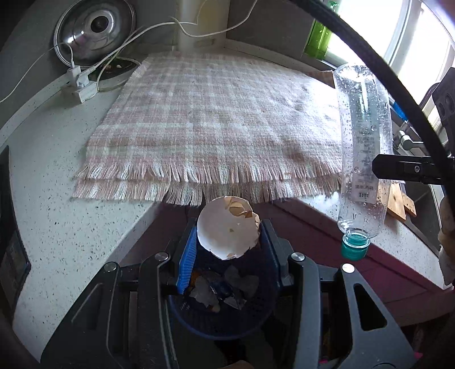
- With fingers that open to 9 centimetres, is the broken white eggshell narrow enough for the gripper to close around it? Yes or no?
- yes
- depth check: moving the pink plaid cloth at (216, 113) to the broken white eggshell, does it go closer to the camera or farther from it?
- closer
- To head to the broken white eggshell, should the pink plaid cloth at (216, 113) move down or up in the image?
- down
